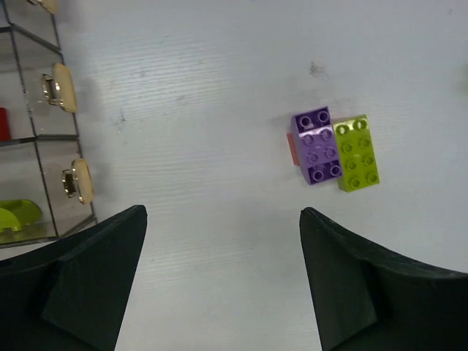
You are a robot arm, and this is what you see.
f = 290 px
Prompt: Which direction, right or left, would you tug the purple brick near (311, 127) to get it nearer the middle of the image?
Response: left

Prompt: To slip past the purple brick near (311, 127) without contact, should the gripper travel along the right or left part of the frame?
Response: left

